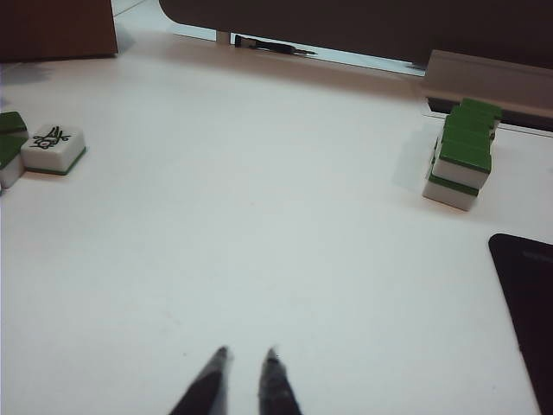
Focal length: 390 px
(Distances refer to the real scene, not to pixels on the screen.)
- spatial distance the spot at [226, 129] to the spot at [515, 306]: 310 mm
- greater camera distance (the spot at [515, 306], the spot at [226, 129]): The spot at [226, 129]
- Euclidean the spot at [446, 360]–the spot at [100, 154]: 322 mm
- depth reading for the spot at [100, 154]: 357 mm
- camera depth of the spot at [446, 360]: 235 mm
- deeper object, the spot at [244, 236] vs the spot at [47, 324]: The spot at [244, 236]
